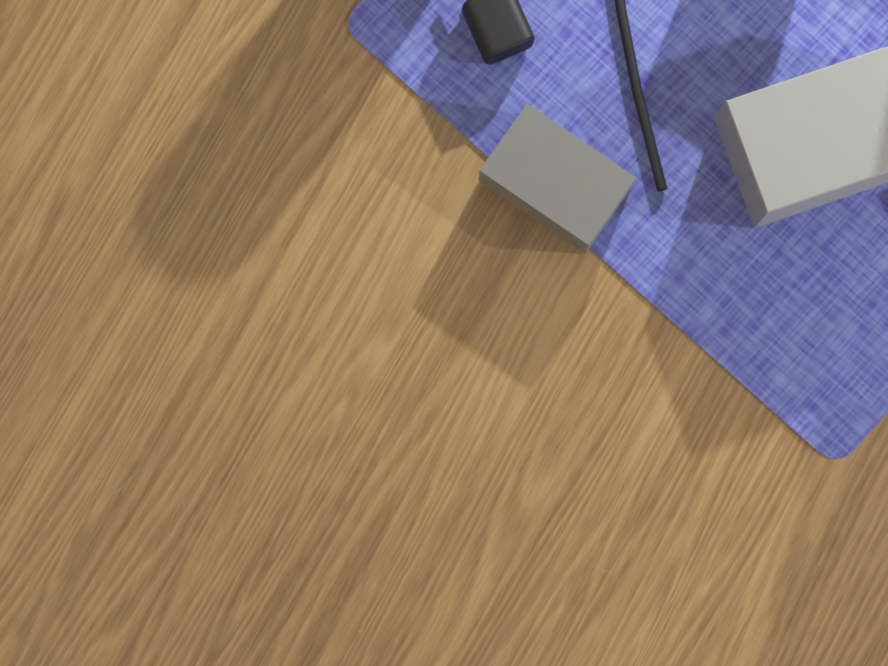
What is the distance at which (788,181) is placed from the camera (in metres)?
1.20

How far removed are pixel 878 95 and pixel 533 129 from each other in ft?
0.66

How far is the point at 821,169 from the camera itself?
3.926 feet

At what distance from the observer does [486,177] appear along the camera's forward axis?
1.22 m

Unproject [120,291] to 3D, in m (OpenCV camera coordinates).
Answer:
(-0.195, -0.025, 1.239)

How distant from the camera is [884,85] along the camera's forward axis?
1203mm

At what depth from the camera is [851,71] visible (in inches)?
47.42

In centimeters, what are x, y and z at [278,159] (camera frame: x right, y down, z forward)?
(-10.1, -10.6, 125.0)

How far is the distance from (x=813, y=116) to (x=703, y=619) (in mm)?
303

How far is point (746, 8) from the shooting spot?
1.26 m

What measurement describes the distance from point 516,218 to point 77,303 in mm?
270

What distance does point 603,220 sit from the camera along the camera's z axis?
121.3 cm

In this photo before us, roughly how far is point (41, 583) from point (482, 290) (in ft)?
1.03

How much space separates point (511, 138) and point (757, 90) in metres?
0.15

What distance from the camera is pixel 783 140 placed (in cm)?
119.9

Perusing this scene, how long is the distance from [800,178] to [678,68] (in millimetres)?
113

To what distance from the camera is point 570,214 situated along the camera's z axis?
1.21m

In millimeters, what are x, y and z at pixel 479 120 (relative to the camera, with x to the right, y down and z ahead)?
(21, -129, 1251)
